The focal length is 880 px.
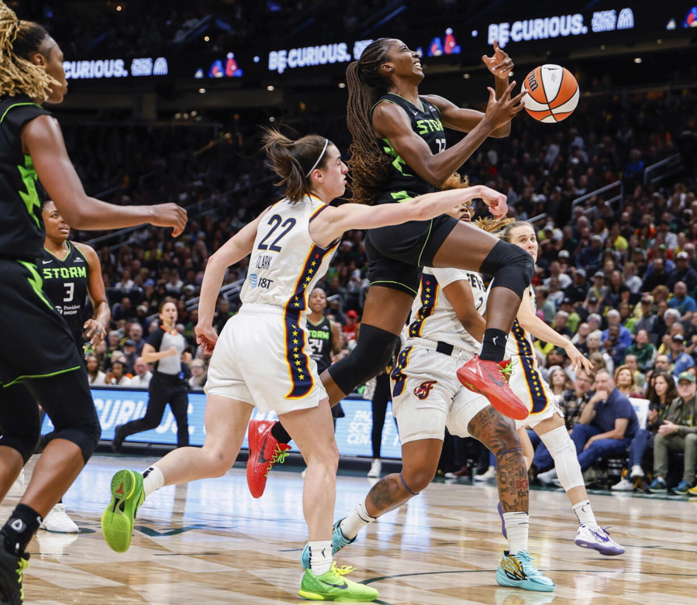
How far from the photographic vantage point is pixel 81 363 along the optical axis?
325 cm

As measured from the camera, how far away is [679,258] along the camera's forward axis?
14.5 m

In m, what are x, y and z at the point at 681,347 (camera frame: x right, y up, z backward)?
(4.42, -0.60, -11.67)

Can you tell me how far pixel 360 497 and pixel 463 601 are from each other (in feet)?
15.0

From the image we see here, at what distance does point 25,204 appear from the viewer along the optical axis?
315 centimetres

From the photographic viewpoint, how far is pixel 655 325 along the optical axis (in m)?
13.2

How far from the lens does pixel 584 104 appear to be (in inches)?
899

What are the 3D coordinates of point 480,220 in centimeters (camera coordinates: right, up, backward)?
(85, 53, -565)

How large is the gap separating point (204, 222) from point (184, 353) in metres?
11.4

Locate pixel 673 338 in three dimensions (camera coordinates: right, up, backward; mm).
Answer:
(4313, -479, -11680)

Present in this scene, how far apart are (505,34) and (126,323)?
11400mm

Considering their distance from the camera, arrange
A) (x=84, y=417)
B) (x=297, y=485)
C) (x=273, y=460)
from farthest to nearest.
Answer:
(x=297, y=485) > (x=273, y=460) > (x=84, y=417)

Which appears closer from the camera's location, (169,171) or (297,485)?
(297,485)

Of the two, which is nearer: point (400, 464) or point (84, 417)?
point (84, 417)

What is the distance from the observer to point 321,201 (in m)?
4.13

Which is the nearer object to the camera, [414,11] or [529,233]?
[529,233]

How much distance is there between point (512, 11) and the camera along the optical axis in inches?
846

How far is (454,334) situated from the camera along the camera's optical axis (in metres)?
4.84

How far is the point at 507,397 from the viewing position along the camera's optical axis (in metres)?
4.00

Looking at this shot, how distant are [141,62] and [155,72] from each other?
23.5 inches

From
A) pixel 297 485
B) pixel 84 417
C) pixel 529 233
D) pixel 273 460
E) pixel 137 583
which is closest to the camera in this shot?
pixel 84 417

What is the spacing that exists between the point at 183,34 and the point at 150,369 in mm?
17206

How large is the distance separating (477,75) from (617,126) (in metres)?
6.15
